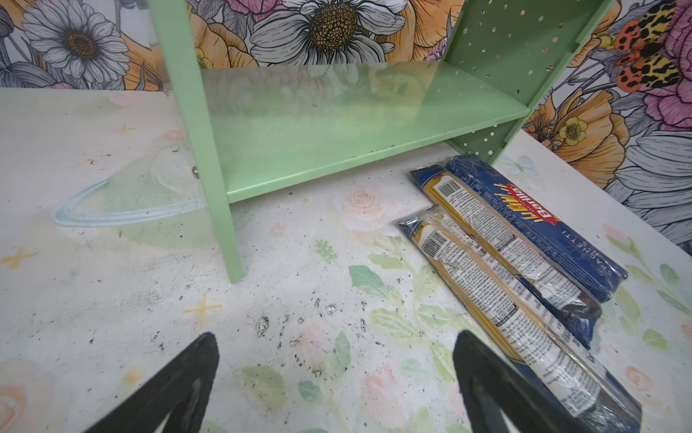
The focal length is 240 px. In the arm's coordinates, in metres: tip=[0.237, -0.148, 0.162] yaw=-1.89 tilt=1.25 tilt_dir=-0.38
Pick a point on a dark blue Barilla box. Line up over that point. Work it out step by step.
Dark blue Barilla box: at (532, 221)
Where the gripper would land: (302, 412)
Offset right in the picture: about 0.318 m
Offset up in the picture: about 0.206 m
Picture right, in the arm's axes = (cos(yaw), sin(yaw)) = (cos(-1.89), sin(-1.89)) = (-0.314, -0.949)
Picture up, in the arm's axes = (-sin(yaw), cos(yaw)) = (0.949, -0.314)
Move = offset right * picture right + offset up * picture up = 0.318 * (-0.314, -0.949) + 0.206 * (0.949, -0.314) = (0.096, -0.366) m
Goal = tip + move = (0.237, -0.148) + (0.096, -0.366) = (0.333, -0.514) m
Length of the move = sqrt(0.096^2 + (-0.366)^2) = 0.378 m
Lined up to begin with (within 0.02 m)? 0.378 >= 0.02, so no
